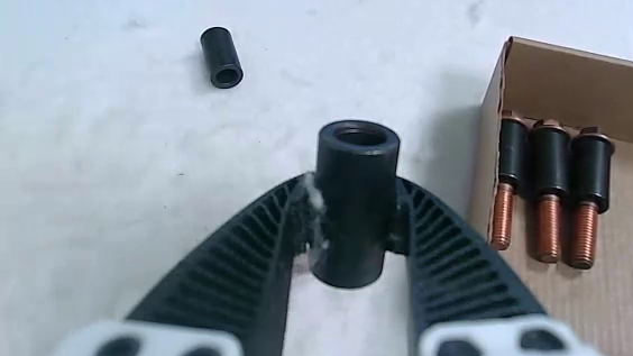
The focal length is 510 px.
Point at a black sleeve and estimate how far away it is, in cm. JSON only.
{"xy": [357, 175], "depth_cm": 11.9}
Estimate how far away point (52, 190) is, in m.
0.230
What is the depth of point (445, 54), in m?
0.317
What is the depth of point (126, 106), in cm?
26.6
